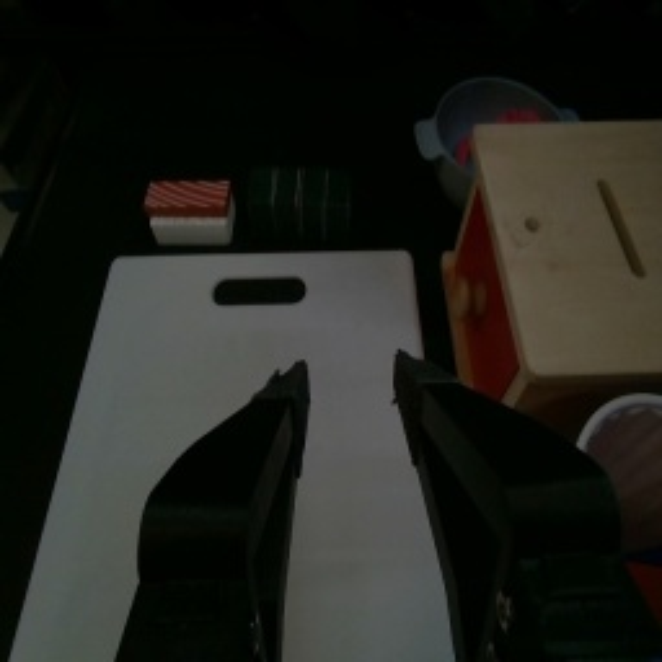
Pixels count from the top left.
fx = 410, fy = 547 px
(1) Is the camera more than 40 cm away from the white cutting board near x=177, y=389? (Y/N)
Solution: N
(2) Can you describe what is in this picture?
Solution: Two black gripper fingers reach over a white cutting board in dim light, with a striped red-and-white item behind it and a wooden box and a bowl holding something pink-red to the right.
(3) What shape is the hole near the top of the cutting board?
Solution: A long oval with rounded ends
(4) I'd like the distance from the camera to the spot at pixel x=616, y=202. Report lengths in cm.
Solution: 24.3 cm
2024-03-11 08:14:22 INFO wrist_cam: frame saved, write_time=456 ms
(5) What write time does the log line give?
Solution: 456 ms
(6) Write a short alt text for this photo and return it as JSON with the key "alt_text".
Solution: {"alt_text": "A dark view between two gripper fingers over a white cutting board, with a wooden box and a bowl to the right."}
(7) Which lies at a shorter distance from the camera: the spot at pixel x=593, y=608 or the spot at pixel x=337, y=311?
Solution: The spot at pixel x=593, y=608
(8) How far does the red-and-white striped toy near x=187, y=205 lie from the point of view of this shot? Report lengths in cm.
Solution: 34.6 cm
